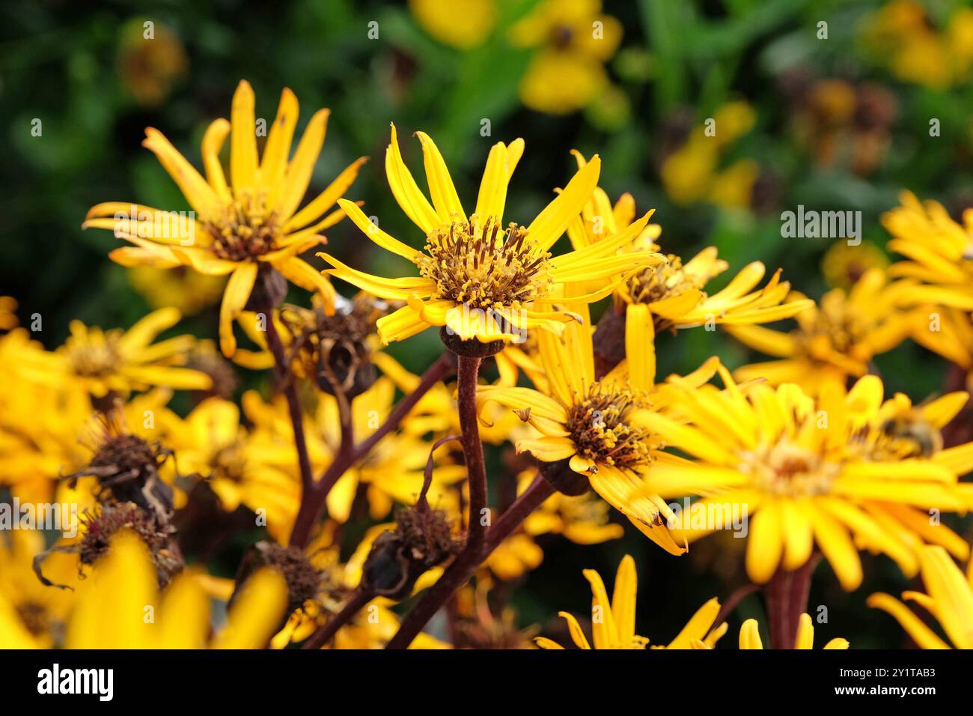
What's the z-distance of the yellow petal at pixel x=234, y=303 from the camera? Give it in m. Approximately 0.319 metres.
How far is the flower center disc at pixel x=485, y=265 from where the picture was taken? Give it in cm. Looks like 30.8 centimetres.
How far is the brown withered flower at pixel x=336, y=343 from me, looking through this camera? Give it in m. About 0.341 metres.
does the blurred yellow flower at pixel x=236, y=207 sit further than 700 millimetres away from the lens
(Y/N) N
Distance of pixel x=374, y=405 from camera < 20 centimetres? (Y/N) N
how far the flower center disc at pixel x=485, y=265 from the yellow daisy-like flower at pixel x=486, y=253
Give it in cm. Somewhere around 0.4 centimetres.
